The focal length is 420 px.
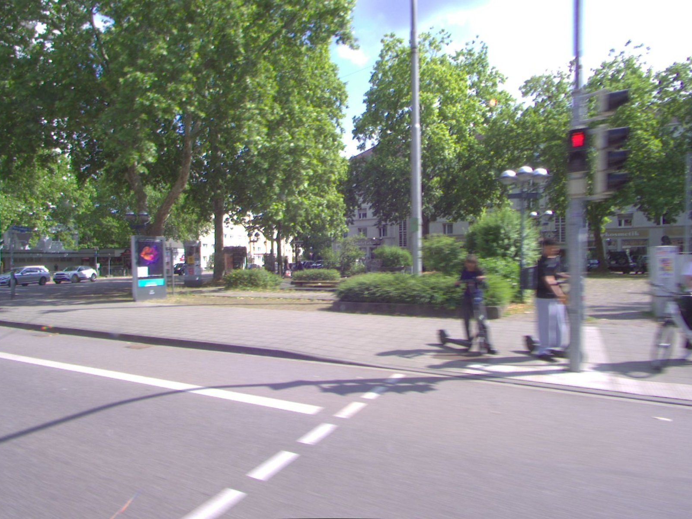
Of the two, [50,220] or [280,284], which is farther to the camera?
[50,220]

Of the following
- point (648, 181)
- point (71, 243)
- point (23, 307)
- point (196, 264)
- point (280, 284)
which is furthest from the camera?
point (71, 243)

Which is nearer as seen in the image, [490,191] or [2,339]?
[2,339]

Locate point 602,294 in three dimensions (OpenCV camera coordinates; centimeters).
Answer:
(907, 120, 1540)

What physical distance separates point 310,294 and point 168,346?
965cm

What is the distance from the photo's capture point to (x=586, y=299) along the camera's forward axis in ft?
19.3

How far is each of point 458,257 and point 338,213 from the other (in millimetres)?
19846

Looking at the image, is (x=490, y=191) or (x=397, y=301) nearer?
(x=397, y=301)

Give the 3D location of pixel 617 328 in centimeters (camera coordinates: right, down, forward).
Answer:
(551, 135, 883)

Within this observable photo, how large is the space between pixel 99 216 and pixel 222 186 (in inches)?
1803

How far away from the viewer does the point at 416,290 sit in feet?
37.1

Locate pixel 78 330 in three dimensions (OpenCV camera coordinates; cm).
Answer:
(-651, 167, 1005)

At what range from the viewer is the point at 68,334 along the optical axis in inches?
397

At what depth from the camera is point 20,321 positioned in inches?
449

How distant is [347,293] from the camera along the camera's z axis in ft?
40.2

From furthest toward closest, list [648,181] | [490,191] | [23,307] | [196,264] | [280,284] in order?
1. [490,191]
2. [648,181]
3. [196,264]
4. [280,284]
5. [23,307]

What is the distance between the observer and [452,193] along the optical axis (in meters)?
44.7

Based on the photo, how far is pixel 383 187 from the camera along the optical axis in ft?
141

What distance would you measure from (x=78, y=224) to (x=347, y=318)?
60.6 m

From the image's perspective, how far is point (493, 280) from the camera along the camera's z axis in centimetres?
1162

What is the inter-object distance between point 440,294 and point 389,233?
57342 millimetres

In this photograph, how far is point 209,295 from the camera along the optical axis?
1815 cm

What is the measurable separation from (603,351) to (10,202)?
2029 inches
